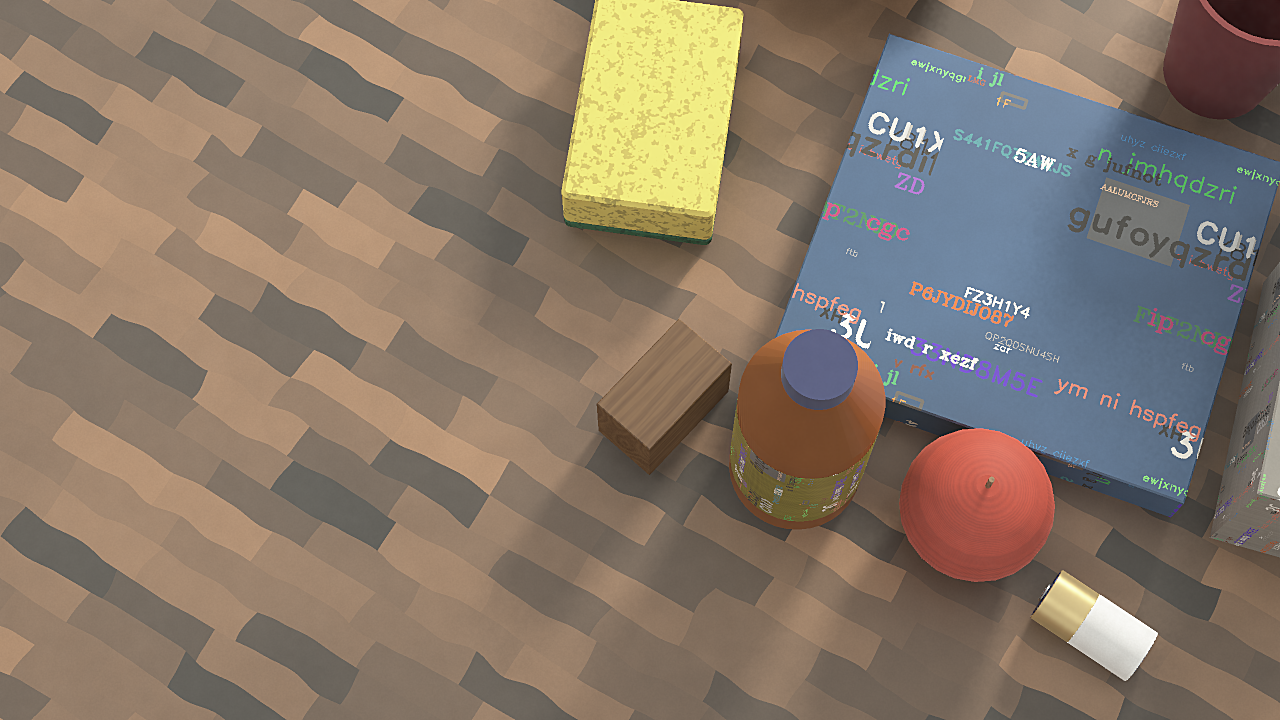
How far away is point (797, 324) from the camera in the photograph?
3.065 feet

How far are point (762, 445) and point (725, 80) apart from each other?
212 mm

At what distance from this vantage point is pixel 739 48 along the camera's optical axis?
993 mm

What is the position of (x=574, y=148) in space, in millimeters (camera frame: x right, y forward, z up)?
(-31, 951, 100)

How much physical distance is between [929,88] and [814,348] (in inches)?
8.76

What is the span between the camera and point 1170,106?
0.999m

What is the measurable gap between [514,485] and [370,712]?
12.2 cm

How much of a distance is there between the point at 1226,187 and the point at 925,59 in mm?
155

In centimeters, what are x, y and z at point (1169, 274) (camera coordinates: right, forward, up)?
(24.8, 94.2, 4.0)

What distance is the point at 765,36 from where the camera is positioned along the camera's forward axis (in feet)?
3.322

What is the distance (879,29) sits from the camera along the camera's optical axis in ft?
3.326

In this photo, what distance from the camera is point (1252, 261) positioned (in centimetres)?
94.4

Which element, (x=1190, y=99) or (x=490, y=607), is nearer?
(x=490, y=607)

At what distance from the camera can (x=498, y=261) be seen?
97.3 centimetres

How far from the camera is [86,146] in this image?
99.3 cm

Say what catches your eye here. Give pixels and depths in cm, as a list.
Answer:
- bottle (804, 427): 82.1 cm
- box (1037, 268): 94.3 cm
